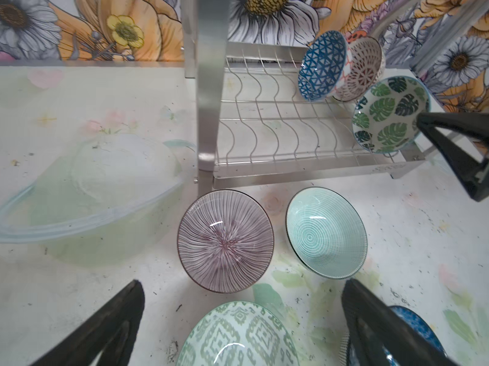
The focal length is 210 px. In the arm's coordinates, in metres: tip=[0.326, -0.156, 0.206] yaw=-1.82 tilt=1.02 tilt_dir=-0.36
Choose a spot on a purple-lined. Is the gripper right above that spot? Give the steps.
Purple-lined: at (225, 241)
Going straight down, the gripper lands at: (219, 303)
Error right in the picture ≈ 0.008 m
Error up in the picture ≈ 0.071 m
Picture right, in the arm's axes = (cos(yaw), sin(yaw)) = (cos(-1.82), sin(-1.82)) = (-0.247, -0.969)
Picture up, in the arm's axes = (-sin(yaw), cos(yaw)) = (0.969, -0.247)
Move = error right * picture right + error up * picture up = 0.008 * (-0.247, -0.969) + 0.071 * (0.969, -0.247) = (0.067, -0.025) m
Goal = tip + move = (0.326, -0.156) + (0.067, -0.025) = (0.393, -0.181) m
Length of the move = sqrt(0.067^2 + (-0.025)^2) = 0.072 m
Lined up (within 0.02 m)? 0.072 >= 0.02, so no
